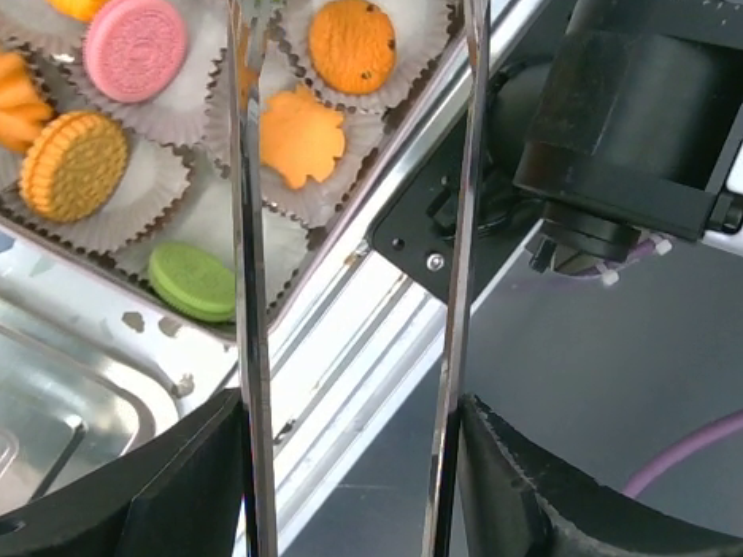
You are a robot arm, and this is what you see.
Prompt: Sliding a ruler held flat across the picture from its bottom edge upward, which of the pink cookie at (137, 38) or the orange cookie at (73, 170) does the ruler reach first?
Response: the orange cookie

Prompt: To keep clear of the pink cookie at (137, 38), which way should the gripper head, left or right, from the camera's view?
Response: right

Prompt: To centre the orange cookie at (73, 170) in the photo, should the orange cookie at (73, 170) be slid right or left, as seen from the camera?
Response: right

